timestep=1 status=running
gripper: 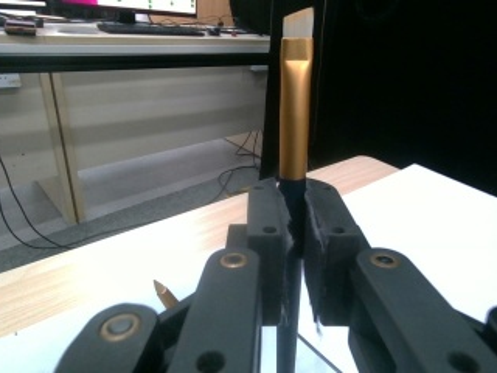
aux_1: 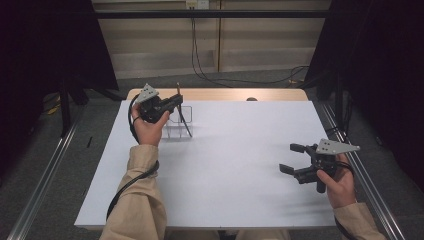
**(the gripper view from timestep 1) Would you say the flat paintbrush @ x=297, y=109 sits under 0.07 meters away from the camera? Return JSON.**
{"result": false}

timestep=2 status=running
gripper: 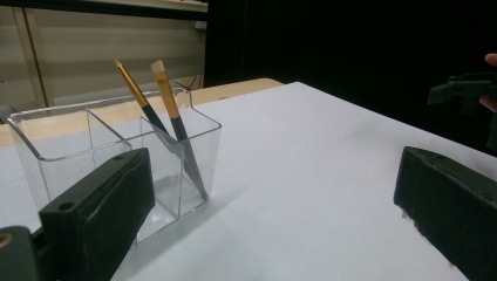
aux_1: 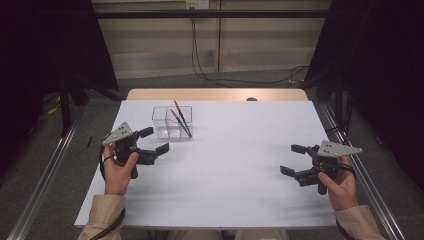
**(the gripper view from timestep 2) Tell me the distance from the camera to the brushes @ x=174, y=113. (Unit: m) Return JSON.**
{"result_m": 0.18}

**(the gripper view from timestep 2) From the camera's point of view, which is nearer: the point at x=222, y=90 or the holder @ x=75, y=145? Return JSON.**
{"result": "holder @ x=75, y=145"}

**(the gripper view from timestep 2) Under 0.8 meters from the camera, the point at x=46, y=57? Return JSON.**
{"result": false}

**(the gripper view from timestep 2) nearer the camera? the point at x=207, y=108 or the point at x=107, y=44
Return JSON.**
{"result": "point at x=207, y=108"}

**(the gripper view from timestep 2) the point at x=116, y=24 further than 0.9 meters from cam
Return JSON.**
{"result": true}

